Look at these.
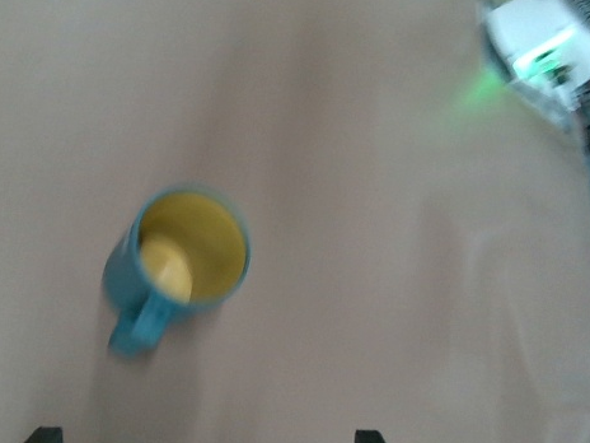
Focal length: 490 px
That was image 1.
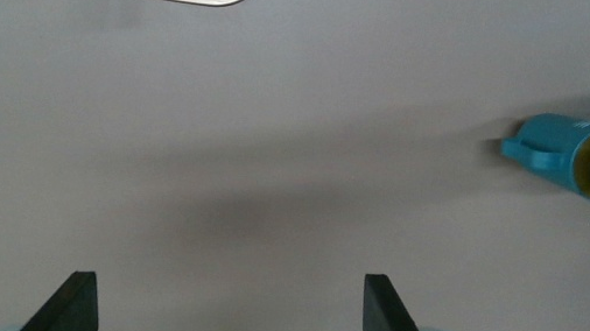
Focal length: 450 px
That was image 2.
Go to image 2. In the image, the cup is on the right.
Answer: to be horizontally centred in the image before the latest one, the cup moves right.
